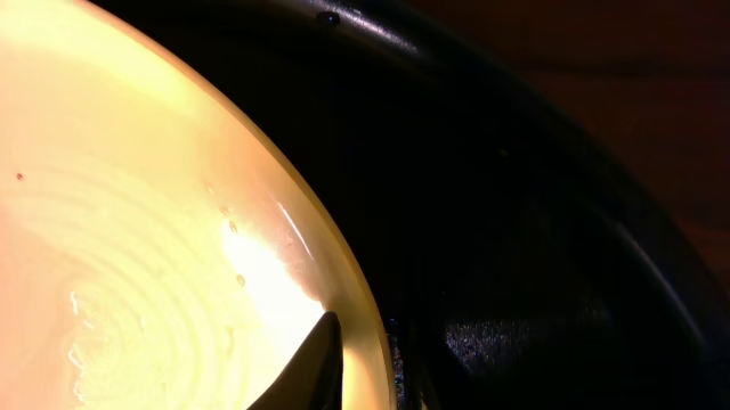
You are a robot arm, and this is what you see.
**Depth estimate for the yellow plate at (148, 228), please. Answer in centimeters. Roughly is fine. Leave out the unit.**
10

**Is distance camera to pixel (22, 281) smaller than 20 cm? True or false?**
True

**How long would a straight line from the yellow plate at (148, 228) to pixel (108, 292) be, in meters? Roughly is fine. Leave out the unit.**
0.03

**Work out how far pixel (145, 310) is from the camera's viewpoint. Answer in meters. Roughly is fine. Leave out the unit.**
0.11

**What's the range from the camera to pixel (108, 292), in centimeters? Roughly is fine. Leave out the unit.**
11

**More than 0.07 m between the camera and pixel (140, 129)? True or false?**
True

